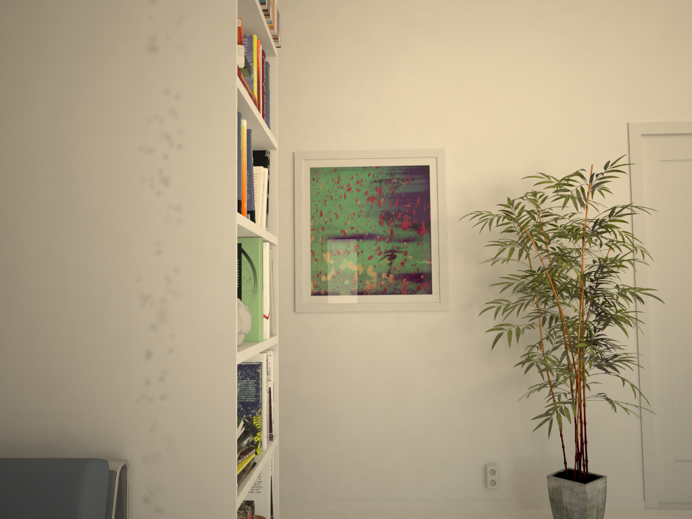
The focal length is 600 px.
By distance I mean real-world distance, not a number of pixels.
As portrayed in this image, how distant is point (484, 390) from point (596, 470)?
70 centimetres

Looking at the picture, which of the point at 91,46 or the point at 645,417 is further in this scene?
the point at 645,417

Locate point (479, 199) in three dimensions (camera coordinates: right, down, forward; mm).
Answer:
(722, -303, 3243)

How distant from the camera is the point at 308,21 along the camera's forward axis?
334 centimetres

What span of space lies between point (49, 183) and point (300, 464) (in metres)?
2.16

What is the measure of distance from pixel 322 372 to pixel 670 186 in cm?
213

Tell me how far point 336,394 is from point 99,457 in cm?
182

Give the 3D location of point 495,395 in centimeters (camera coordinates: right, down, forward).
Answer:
(79, 74, 317)

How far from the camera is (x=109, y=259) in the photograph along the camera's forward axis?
1516mm

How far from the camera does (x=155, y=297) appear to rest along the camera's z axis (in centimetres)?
151

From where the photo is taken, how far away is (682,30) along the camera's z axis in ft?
10.7

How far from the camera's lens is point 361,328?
10.6 ft

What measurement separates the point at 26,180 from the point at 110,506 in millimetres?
834

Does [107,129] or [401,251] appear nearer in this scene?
[107,129]

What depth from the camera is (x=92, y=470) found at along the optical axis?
4.21 ft

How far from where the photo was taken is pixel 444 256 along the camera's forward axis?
10.5 feet

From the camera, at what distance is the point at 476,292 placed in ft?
10.5

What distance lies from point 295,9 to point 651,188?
219cm

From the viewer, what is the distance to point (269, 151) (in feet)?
7.22

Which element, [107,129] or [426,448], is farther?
[426,448]

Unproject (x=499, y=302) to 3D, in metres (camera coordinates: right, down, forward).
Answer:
(0.76, 0.24, 2.98)
